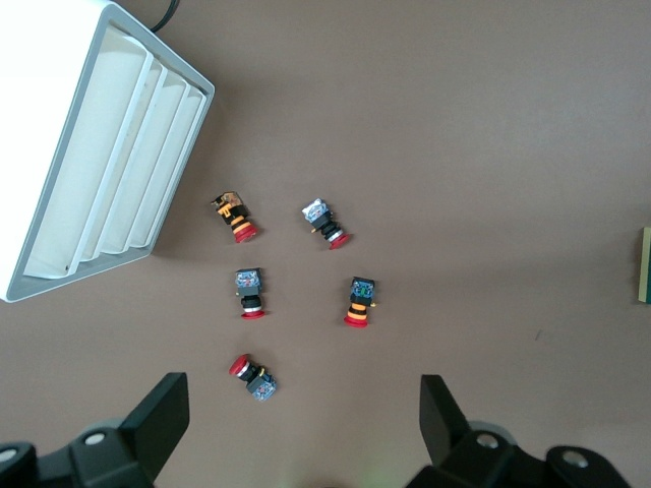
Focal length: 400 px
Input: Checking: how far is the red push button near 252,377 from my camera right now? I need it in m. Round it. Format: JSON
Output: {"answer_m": 0.65}
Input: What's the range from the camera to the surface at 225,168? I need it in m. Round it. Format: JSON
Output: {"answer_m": 0.62}
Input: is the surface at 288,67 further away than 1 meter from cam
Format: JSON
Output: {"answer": false}
